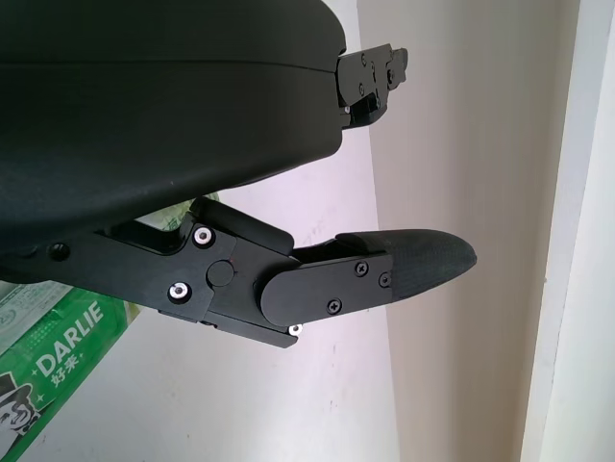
[INFO] the surface at (105, 445) depth estimate: 0.139 meters
[INFO] the surface at (41, 446) depth estimate: 0.120 meters
[INFO] spatial distance the surface at (105, 445) to the surface at (41, 446): 0.024 meters
